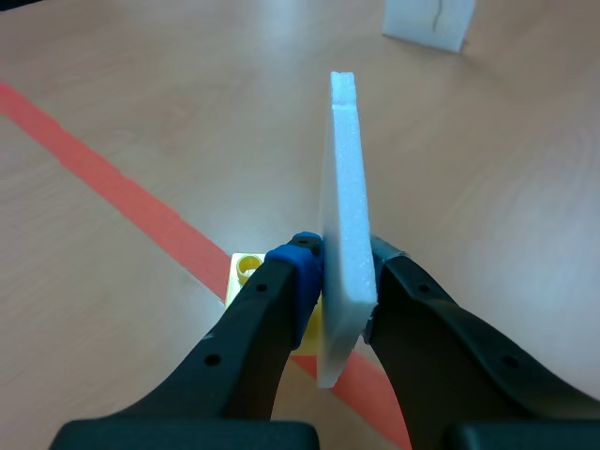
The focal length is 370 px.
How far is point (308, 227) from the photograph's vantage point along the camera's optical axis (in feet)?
0.66

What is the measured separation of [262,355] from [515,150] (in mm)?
237

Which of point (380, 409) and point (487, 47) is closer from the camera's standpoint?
point (380, 409)

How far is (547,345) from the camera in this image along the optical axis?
0.16 m

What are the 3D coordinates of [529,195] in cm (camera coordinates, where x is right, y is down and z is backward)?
(13.4, -2.2, -21.6)

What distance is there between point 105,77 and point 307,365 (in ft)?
0.95

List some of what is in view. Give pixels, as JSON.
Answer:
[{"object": "small yellow block", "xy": [247, 273]}]

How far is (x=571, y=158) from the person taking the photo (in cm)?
23.7

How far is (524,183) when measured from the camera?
8.78 inches

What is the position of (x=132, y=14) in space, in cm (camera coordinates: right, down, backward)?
(-18.0, -23.0, -38.5)

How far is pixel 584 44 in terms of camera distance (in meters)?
0.34

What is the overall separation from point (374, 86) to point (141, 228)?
206 mm

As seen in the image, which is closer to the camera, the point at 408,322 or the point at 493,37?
the point at 408,322

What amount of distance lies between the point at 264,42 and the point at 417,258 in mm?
263

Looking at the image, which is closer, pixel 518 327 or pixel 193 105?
pixel 518 327

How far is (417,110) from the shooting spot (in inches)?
10.71

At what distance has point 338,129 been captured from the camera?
0.10 metres

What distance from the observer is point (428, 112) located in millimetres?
269
